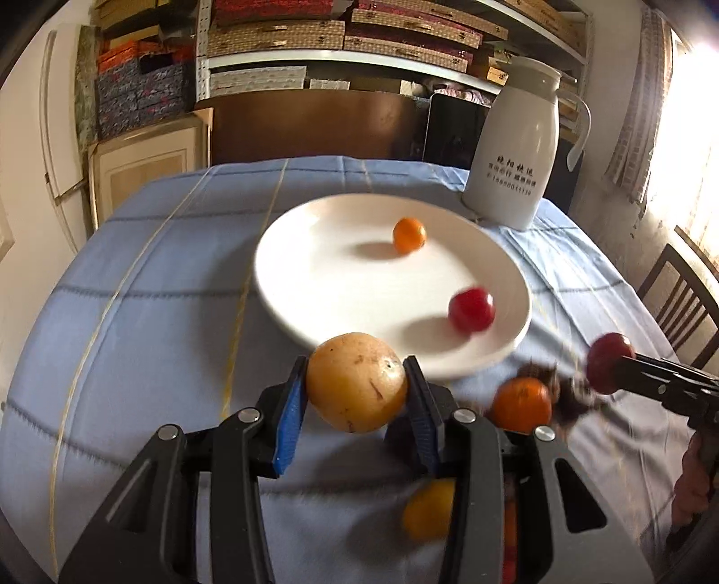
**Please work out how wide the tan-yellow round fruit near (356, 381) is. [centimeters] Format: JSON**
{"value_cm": 3.8}

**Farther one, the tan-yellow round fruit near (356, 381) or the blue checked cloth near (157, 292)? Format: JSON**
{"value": "blue checked cloth"}

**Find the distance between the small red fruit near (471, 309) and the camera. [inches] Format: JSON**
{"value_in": 7.7}

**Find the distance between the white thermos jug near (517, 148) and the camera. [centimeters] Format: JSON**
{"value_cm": 31.9}

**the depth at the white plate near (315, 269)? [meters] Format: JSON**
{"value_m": 0.256}

